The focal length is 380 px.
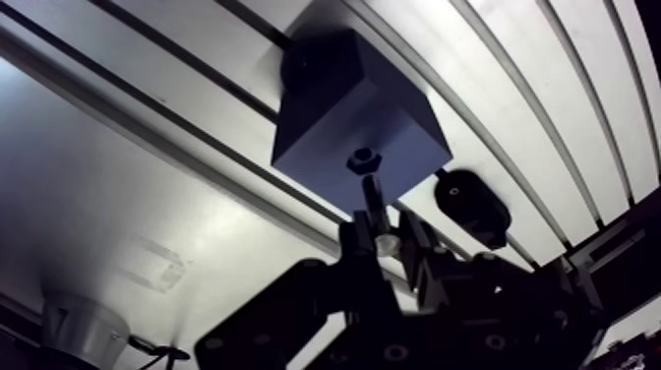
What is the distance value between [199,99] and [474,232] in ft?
0.818

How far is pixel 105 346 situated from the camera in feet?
1.460

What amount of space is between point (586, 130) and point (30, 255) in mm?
640

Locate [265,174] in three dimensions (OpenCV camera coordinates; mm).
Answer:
(-43, -12, 313)

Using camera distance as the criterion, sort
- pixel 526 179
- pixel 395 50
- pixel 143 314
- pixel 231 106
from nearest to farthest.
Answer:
pixel 395 50
pixel 231 106
pixel 526 179
pixel 143 314

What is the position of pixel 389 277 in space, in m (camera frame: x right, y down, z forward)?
(0.080, 0.097, 0.404)

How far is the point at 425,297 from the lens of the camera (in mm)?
134

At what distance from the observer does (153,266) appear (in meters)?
0.384

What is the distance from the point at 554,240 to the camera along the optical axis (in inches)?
14.67

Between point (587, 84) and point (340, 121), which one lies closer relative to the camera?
point (340, 121)

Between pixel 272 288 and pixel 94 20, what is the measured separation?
0.223 metres

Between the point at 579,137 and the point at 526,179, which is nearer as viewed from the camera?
the point at 579,137

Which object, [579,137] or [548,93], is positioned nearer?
[548,93]

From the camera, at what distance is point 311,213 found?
342mm

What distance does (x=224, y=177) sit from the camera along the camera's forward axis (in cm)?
31.3

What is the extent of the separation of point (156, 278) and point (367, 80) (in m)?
0.347

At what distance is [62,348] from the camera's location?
0.398 metres

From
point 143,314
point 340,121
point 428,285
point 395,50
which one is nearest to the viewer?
point 428,285

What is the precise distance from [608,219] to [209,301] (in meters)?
0.496

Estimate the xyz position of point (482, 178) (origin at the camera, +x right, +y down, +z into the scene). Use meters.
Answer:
(0.145, -0.009, 0.309)

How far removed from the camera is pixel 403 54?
24.0 cm

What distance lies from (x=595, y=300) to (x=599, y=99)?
8.496 ft

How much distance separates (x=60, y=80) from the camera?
241 mm
